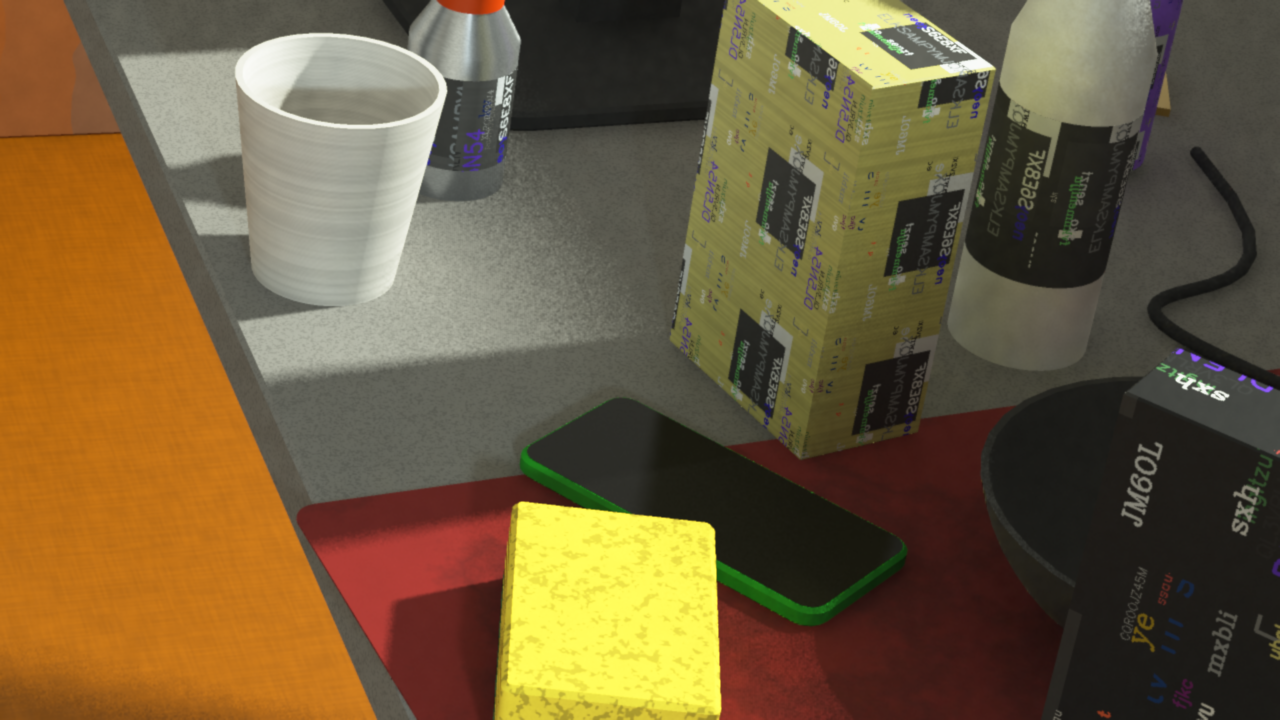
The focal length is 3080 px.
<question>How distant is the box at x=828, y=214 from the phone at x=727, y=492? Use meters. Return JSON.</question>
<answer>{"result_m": 0.11}</answer>
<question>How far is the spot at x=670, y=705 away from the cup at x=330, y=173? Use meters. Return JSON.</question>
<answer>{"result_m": 0.31}</answer>
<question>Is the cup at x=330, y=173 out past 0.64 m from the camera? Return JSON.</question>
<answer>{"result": true}</answer>
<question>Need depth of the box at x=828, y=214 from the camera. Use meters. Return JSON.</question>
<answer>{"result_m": 1.15}</answer>
